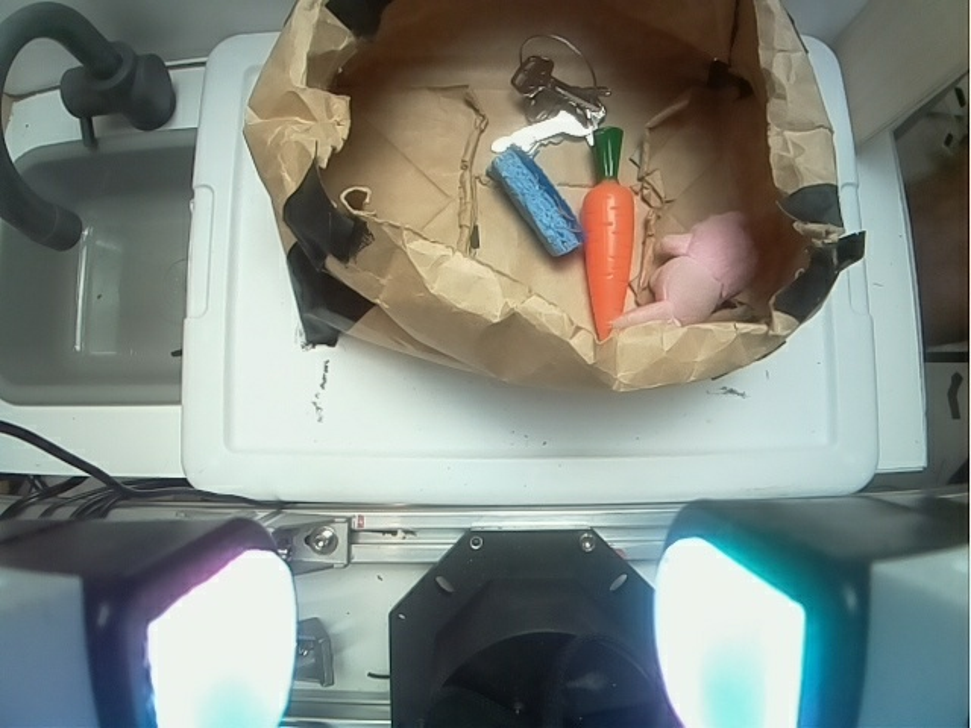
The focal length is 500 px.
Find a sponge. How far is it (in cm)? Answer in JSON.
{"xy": [537, 202], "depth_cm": 28.3}
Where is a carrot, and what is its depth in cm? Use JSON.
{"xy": [609, 243], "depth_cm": 28.5}
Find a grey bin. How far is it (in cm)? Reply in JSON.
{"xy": [90, 288], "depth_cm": 33.0}
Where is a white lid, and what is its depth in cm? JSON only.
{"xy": [515, 425], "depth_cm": 29.6}
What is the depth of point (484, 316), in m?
0.187
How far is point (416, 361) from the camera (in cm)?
30.0
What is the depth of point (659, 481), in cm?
29.2
